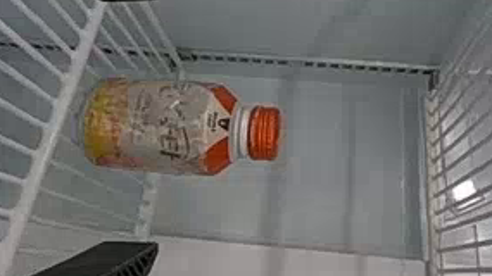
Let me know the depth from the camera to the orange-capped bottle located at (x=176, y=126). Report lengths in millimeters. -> About 237 mm.
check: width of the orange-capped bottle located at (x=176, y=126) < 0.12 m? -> Yes.
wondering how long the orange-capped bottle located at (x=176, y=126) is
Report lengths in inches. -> About 5.0 in.
